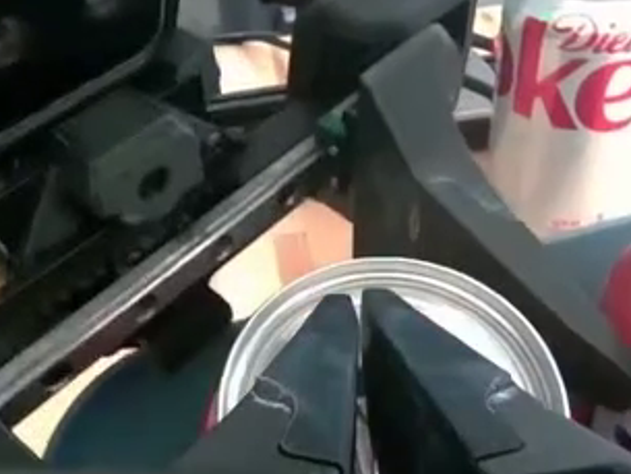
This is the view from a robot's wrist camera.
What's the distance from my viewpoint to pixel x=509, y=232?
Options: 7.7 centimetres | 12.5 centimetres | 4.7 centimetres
12.5 centimetres
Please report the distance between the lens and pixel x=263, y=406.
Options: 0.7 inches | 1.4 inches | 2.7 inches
2.7 inches
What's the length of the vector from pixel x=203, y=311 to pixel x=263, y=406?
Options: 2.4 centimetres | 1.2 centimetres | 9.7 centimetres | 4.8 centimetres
9.7 centimetres
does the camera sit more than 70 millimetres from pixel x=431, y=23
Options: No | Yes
Yes
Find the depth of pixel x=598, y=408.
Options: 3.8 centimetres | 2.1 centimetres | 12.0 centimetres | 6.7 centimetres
12.0 centimetres
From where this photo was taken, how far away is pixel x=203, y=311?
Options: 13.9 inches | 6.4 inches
6.4 inches
